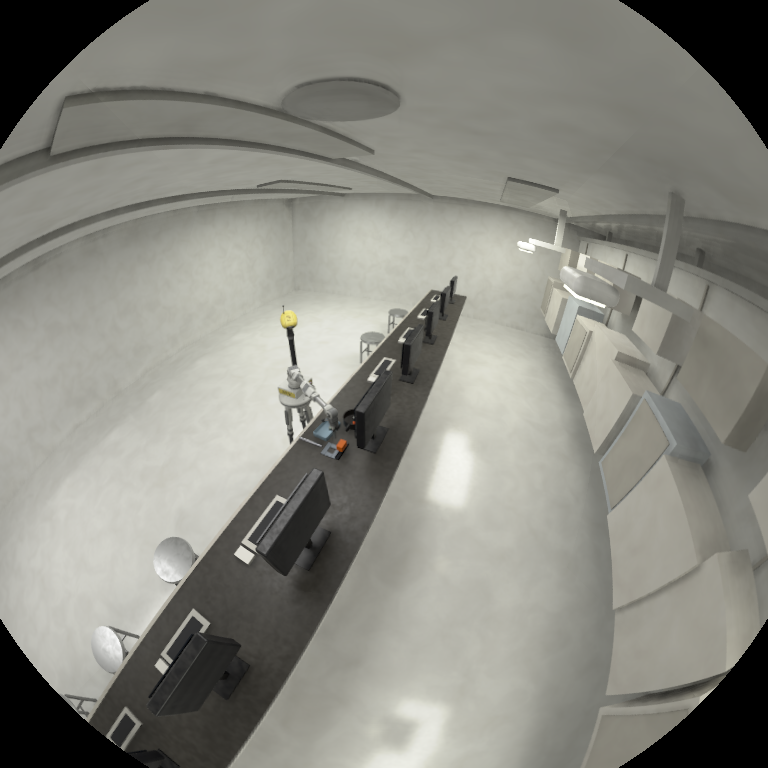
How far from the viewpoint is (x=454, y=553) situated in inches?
84.61

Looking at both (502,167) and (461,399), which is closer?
(502,167)

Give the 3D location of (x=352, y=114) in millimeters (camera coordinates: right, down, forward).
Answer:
(-173, -1482, 957)

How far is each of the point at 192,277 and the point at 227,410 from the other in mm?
3690

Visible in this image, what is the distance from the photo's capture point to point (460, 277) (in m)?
6.57

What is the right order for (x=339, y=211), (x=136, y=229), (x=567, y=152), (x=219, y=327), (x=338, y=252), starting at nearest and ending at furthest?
(x=567, y=152), (x=136, y=229), (x=219, y=327), (x=339, y=211), (x=338, y=252)

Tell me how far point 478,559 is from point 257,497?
6.641 ft

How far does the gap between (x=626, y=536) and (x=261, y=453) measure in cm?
369.2

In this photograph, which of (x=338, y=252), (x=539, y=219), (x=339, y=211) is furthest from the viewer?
(x=338, y=252)

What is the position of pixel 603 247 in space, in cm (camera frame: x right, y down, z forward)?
(403.3, -250.8, 337.4)

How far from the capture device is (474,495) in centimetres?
269.3

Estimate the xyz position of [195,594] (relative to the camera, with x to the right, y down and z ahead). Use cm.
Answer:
(-113.8, 127.1, 99.7)

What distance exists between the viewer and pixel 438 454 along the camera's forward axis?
10.434ft

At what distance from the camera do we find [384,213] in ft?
20.62

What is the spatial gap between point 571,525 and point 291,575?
2.88 meters

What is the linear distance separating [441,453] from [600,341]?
2.36m

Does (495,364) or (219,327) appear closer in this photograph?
(495,364)

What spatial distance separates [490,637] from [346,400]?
260.9cm

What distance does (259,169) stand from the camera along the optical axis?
7.221 feet

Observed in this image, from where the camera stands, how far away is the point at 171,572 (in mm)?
1286

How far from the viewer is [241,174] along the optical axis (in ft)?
7.43

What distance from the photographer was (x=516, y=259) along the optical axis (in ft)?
18.81

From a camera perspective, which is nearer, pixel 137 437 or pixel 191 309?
pixel 137 437
